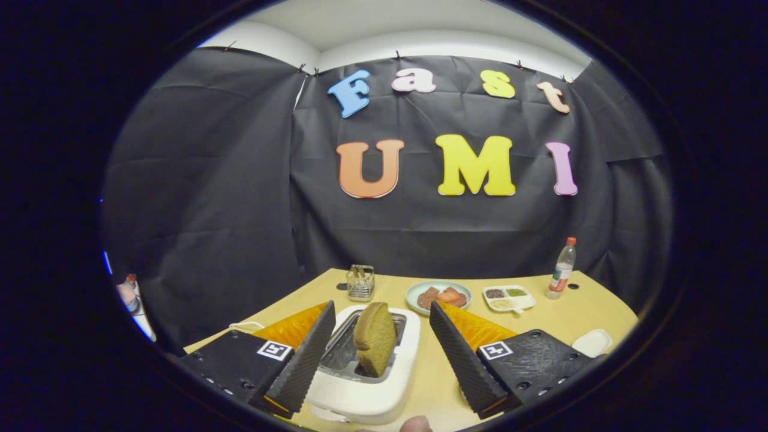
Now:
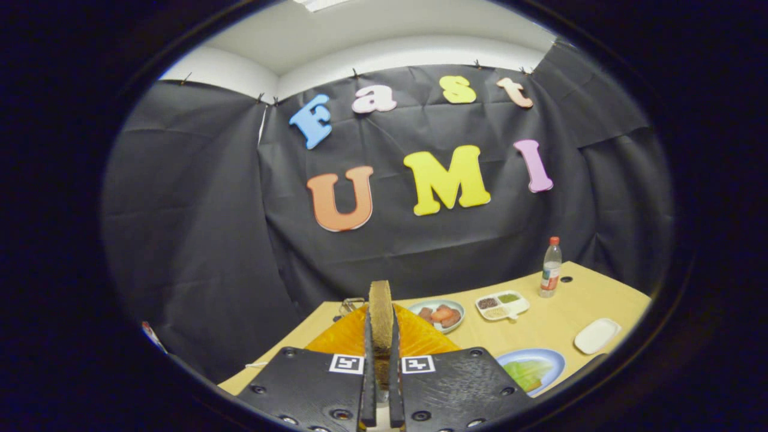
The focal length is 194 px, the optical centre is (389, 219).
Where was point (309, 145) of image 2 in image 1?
[345, 114]
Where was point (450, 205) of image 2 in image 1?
[474, 190]
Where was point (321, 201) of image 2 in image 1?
[348, 167]
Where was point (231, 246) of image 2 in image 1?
[248, 200]
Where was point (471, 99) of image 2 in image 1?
[510, 95]
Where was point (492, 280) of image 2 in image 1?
[503, 273]
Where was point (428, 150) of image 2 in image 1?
[461, 134]
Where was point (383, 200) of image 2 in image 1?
[409, 175]
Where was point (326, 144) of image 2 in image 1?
[361, 115]
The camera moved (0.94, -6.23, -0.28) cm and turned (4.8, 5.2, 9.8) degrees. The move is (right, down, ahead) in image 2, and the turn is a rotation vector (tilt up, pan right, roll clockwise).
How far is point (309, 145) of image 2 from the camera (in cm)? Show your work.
Match in image 1: (345, 114)
Lens distortion: too large to triangulate
Depth ≈ 86.5 cm
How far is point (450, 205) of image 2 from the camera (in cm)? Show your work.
Match in image 1: (474, 190)
Lens distortion: too large to triangulate
Depth ≈ 80.1 cm
